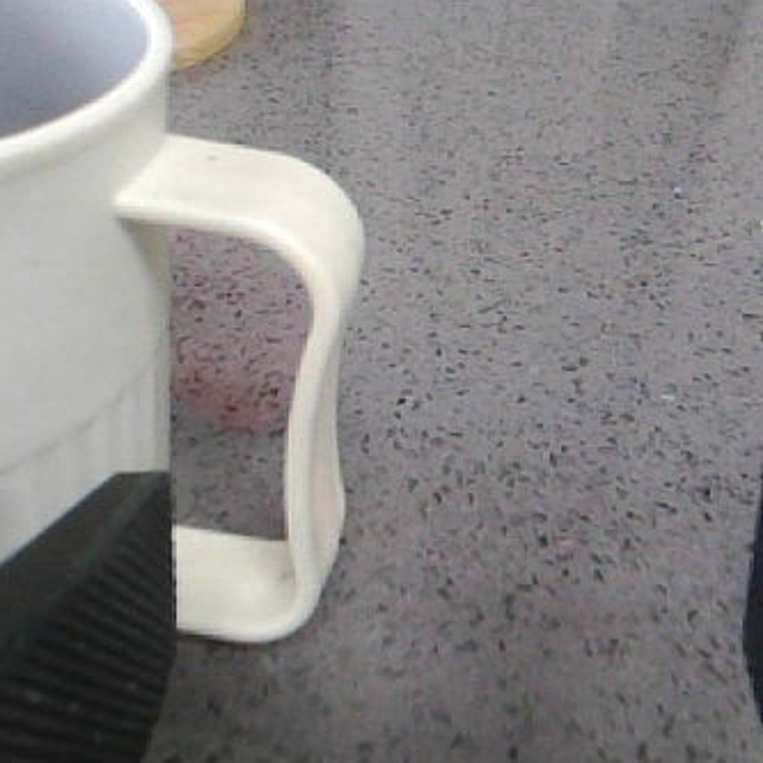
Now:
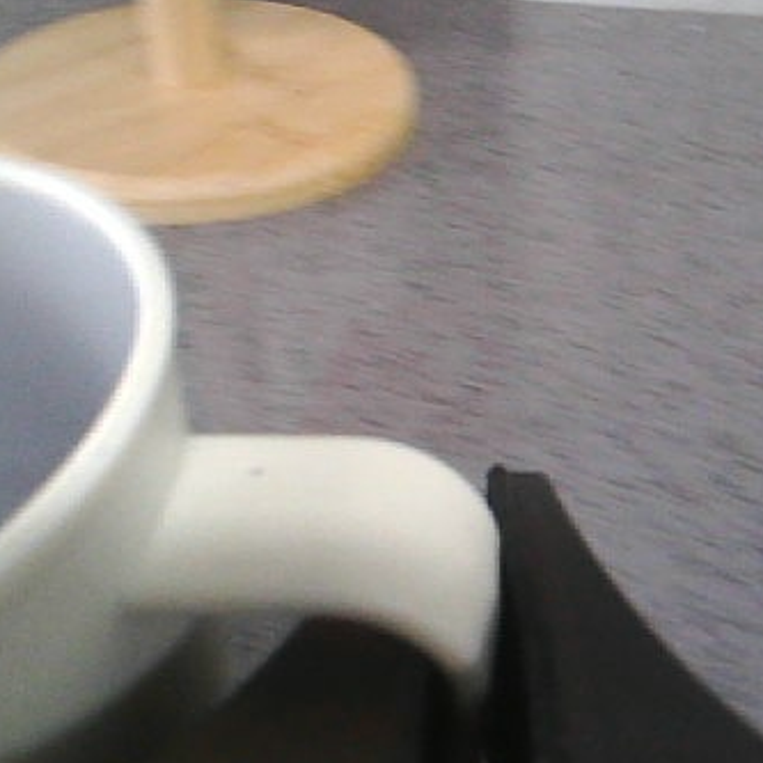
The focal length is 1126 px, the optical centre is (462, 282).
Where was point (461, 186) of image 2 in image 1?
[282, 72]
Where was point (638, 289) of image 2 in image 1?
[425, 148]
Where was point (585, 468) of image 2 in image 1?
[367, 260]
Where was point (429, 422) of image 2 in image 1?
hidden
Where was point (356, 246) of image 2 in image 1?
[187, 110]
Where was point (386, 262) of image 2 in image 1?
[212, 122]
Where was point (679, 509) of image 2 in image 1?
[438, 286]
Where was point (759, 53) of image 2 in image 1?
out of view
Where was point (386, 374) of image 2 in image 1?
hidden
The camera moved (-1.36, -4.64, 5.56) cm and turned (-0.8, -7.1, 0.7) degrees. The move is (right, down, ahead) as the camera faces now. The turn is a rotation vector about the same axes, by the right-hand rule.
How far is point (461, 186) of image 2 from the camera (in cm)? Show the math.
Same point in image 1: (282, 72)
Lens distortion: small
With the camera's turn undone = (282, 72) rotated by (0.8, 7.1, -0.7) degrees = (420, 60)
Parallax in y = 60 - 186 = -126 px
Pixels from centre = 60 - 282 = -222 px
Depth = (focal length * move down - pixels from centre * move ahead) / parallax = (1126 * (-4.64) - (-222) * 5.56) / (-126) = (-5224.64 - (-1234.32)) / (-126) = -3990.32 / (-126) = 31.7 cm
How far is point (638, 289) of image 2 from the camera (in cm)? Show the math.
Same point in image 1: (425, 148)
Lens distortion: small
With the camera's turn undone = (425, 148) rotated by (0.8, 7.1, -0.7) degrees = (563, 131)
Parallax in y = 131 - 289 = -158 px
Pixels from centre = 131 - 282 = -151 px
Depth = (focal length * move down - pixels from centre * move ahead) / parallax = (1126 * (-4.64) - (-151) * 5.56) / (-158) = (-5224.64 - (-839.56)) / (-158) = -4385.08 / (-158) = 27.8 cm
